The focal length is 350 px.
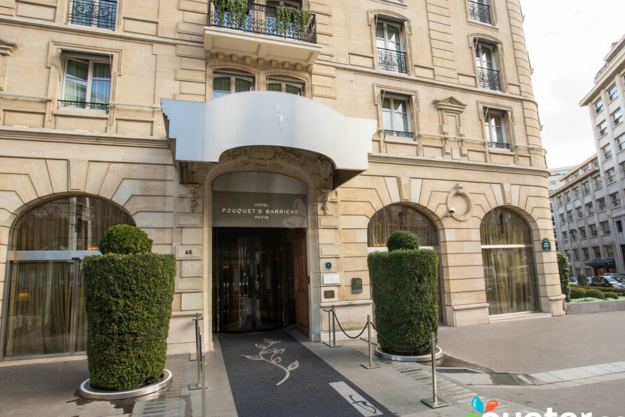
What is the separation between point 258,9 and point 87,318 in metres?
9.59

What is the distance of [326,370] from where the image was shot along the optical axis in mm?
6863

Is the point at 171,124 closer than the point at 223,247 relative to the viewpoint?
Yes

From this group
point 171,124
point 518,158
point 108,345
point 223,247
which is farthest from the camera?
point 518,158

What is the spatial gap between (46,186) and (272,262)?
6624mm

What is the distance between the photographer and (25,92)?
27.8 feet

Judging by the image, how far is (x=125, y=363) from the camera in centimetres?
545

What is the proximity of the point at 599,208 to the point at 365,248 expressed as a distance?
180ft

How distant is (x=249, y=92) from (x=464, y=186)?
27.6 ft

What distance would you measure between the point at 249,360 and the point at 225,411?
8.73 feet

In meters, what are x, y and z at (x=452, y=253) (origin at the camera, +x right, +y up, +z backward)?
(4.64, -1.50, -11.61)

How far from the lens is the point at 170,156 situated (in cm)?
904

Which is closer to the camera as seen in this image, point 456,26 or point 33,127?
point 33,127

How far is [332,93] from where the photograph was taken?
36.2 ft

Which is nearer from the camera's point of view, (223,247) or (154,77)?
(154,77)

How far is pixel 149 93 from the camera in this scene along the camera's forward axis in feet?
30.6

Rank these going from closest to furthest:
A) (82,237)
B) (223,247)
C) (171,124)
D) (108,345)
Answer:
(108,345) < (171,124) < (82,237) < (223,247)

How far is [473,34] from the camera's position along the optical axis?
13980 mm

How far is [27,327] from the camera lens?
783cm

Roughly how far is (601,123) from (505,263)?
160 ft

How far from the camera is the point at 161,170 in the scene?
29.4 ft

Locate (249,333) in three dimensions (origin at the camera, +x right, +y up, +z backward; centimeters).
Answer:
(-194, -382, -1043)

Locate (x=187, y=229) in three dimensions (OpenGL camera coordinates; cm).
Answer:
(-324, -56, -883)
